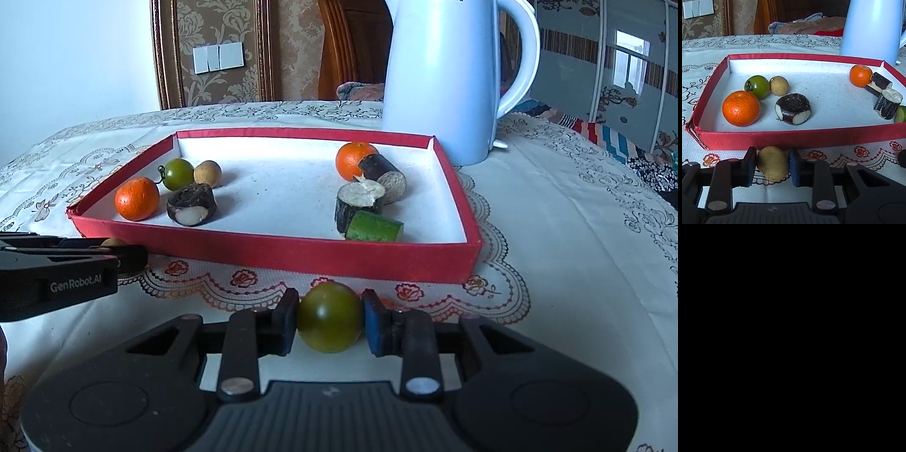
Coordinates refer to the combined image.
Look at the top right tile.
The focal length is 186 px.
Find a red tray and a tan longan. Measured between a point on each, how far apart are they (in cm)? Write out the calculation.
Red tray: at (818, 135), depth ≈ 17.1 cm
Tan longan: at (773, 163), depth ≈ 13.6 cm
Gap in the image plane ≈ 4.6 cm
Depth gap = 17.1 − 13.6 = 3.5 cm
Straight-line distance = √(gap in the image plane² + depth gap²) = √(4.6² + 3.5²) = 5.8 cm
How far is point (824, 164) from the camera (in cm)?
9.5
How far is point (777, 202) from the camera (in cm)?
13.9
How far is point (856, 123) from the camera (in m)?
0.22
